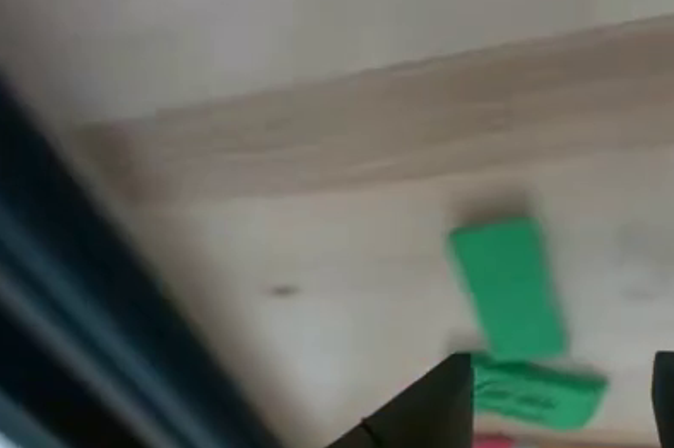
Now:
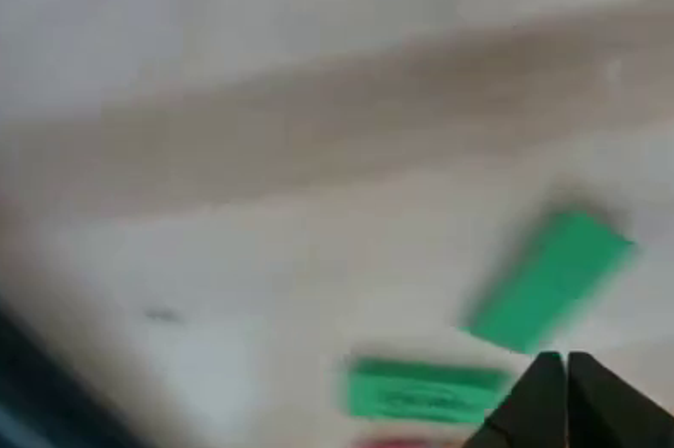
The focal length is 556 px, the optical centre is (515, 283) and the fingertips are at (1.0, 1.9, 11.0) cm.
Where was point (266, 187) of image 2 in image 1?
[392, 173]
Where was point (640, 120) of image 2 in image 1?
out of view
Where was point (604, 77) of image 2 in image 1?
out of view
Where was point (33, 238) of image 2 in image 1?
[180, 211]
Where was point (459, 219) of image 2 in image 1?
[575, 217]
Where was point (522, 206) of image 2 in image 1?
[643, 206]
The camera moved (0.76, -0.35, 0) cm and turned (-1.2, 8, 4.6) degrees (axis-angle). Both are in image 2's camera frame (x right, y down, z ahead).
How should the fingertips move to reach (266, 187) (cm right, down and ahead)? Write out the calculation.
In image 1: (392, 173)
Lens distortion: small, but the parallax is too slight for a reliable depth
Estimated depth: about 12.4 cm
Right of the camera = (x - centre x) * depth / focal length = (266 - 515) * 12.4 / 556 = -5.6 cm
Down from the camera = (y - centre y) * depth / focal length = (187 - 283) * 12.4 / 556 = -2.1 cm
Offset = (right, down, depth) - fingertips = (-5.6, -2.1, 12.4) - (1.0, 1.9, 11.0) = (-6.6, -4.0, 1.4) cm
Is that point where the fingertips would close? no
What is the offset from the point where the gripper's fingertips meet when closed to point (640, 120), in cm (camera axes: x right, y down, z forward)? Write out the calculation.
In image 1: out of view, so can't triangulate
Estimated depth: about 12.2 cm
Right of the camera = (x - centre x) * depth / focal length = (640 - 515) * 12.2 / 556 = 2.7 cm
Down from the camera = (y - centre y) * depth / focal length = (120 - 283) * 12.2 / 556 = -3.6 cm
Offset = (right, down, depth) - fingertips = (2.7, -3.6, 12.2) - (1.0, 1.9, 11.0) = (1.7, -5.5, 1.2) cm
Is that point where the fingertips would close? no
